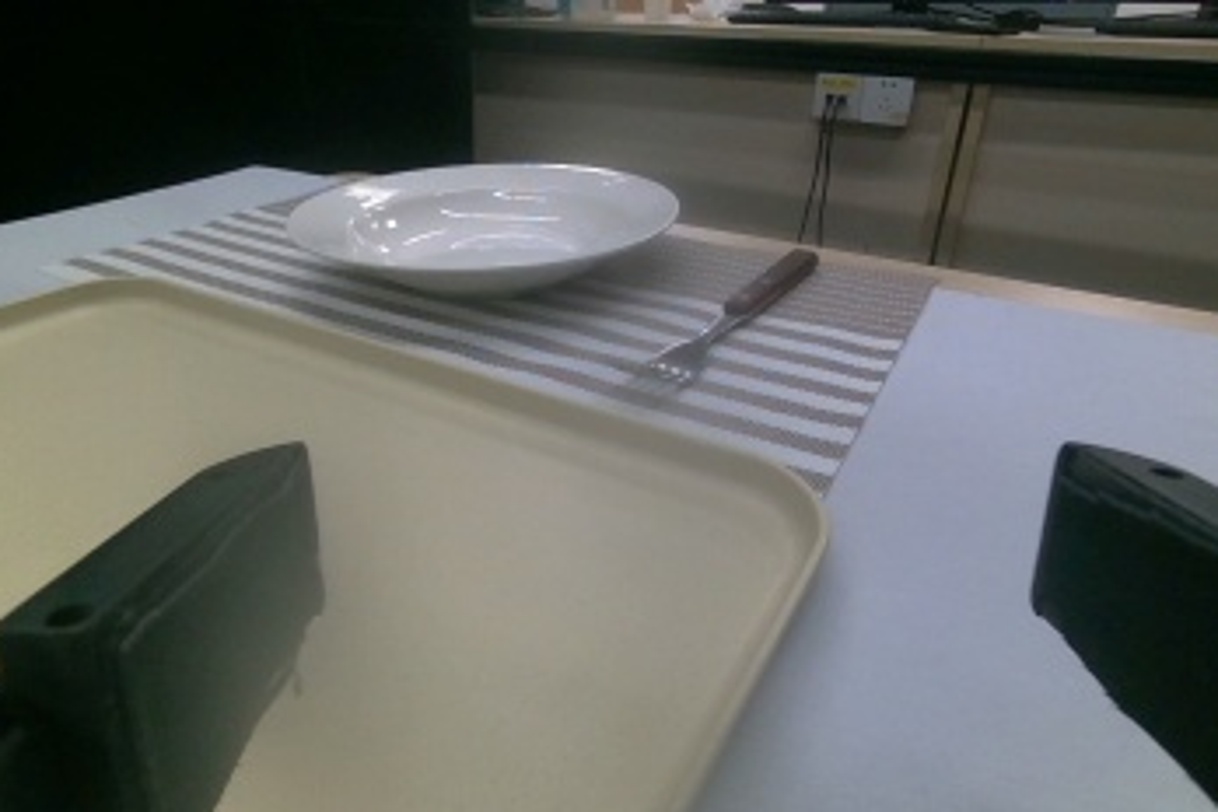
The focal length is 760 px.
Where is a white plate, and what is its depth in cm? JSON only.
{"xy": [481, 218], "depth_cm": 48.4}
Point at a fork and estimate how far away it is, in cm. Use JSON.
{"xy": [726, 320], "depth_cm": 36.6}
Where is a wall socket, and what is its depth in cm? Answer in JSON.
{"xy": [859, 96], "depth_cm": 137.0}
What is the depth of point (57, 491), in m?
0.242
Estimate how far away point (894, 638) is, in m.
0.193
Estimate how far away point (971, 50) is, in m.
1.158
